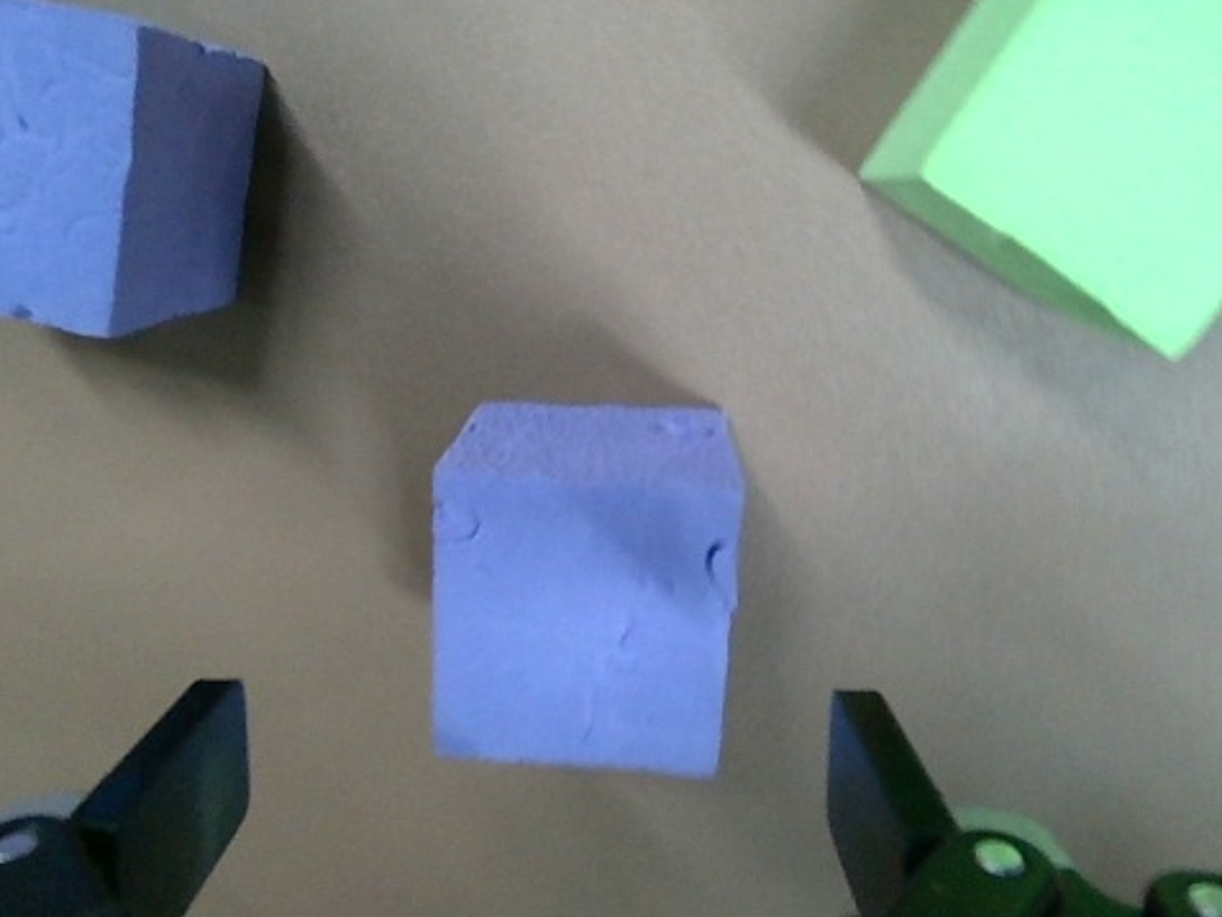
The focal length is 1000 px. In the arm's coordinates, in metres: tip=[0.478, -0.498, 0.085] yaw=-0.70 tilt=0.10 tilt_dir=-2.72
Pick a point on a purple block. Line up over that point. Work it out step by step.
Purple block: pixel (585, 518)
Spot straight below the gripper: (556, 655)
Gap right in the image ≈ 0.006 m
Gap up in the image ≈ 0.029 m
Image right, in the arm's axes = (cos(yaw), sin(yaw)) = (cos(-0.70), sin(-0.70)) = (0.765, -0.644)
Image up, in the arm's axes = (-sin(yaw), cos(yaw)) = (0.644, 0.765)
Move = gap right × image right + gap up × image up = 0.006 × (0.765, -0.644) + 0.029 × (0.644, 0.765) = (0.023, 0.018) m
New position = tip + move = (0.478, -0.498) + (0.023, 0.018) = (0.501, -0.480) m
Distance to move = √(0.023² + 0.018²) = 0.029 m
Lined up before the move (within 0.02 m)? 0.029 ≥ 0.02, so no
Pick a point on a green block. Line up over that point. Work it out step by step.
Green block: pixel (1133, 111)
Spot straight below the gripper: (556, 655)
Gap right in the image ≈ 0.104 m
Gap up in the image ≈ 0.102 m
Image right, in the arm's axes = (cos(yaw), sin(yaw)) = (cos(-0.70), sin(-0.70)) = (0.765, -0.644)
Image up, in the arm's axes = (-sin(yaw), cos(yaw)) = (0.644, 0.765)
Move = gap right × image right + gap up × image up = 0.104 × (0.765, -0.644) + 0.102 × (0.644, 0.765) = (0.145, 0.011) m
New position = tip + move = (0.478, -0.498) + (0.145, 0.011) = (0.623, -0.487) m
Distance to move = √(0.145² + 0.011²) = 0.145 m
Lined up before the move (within 0.02 m)? 0.145 ≥ 0.02, so no
